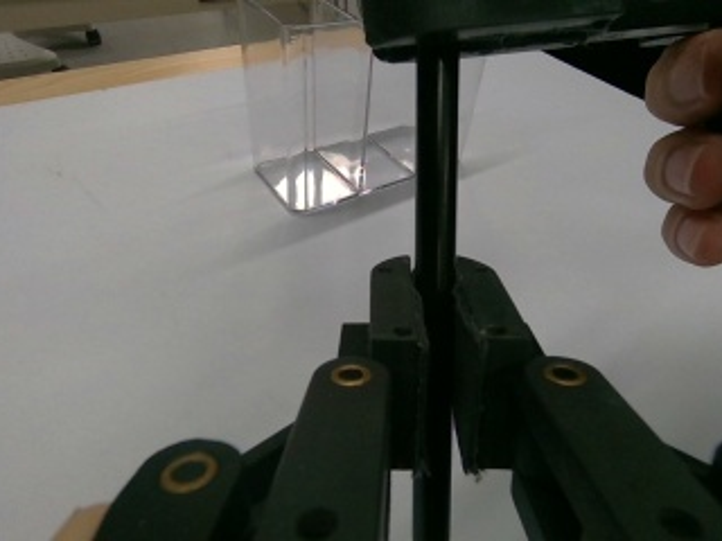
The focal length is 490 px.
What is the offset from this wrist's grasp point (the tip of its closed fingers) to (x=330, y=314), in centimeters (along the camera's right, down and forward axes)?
(-2.8, 1.4, 11.3)

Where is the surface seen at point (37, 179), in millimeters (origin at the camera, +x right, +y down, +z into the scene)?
(-183, -52, 281)

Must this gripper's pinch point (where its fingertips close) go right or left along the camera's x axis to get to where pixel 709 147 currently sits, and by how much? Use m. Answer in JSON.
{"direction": "right", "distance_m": 0.070}

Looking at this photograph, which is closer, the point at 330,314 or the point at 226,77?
the point at 330,314

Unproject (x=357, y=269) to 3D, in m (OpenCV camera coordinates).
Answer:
(-0.001, -0.001, 0.247)

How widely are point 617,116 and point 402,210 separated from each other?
0.800 ft

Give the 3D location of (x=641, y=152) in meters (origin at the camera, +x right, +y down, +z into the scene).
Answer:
(0.211, -0.089, 0.357)

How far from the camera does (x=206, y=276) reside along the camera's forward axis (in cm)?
23.6

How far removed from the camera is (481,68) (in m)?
0.279

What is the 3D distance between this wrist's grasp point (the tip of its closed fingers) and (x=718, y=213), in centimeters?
8.6

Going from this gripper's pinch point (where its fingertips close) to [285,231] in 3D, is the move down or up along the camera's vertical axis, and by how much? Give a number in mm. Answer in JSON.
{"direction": "up", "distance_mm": 27}

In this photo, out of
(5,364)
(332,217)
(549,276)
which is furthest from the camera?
(332,217)

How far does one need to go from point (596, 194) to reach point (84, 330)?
29.8 cm

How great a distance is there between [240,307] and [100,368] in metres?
0.060

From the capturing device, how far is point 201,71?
1.437 feet

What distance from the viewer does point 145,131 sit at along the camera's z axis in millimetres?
324

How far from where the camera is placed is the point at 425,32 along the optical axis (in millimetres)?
69

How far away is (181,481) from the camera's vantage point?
0.056m

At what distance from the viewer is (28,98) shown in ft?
1.245

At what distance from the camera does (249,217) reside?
0.885 ft

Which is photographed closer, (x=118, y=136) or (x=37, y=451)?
(x=37, y=451)

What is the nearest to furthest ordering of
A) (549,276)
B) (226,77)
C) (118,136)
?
(549,276) < (118,136) < (226,77)

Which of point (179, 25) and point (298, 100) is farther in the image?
point (179, 25)

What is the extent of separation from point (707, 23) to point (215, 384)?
189 mm

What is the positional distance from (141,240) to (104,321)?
0.174 feet

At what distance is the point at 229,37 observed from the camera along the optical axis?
1.978 metres

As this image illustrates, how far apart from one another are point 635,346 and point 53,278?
27.2 centimetres
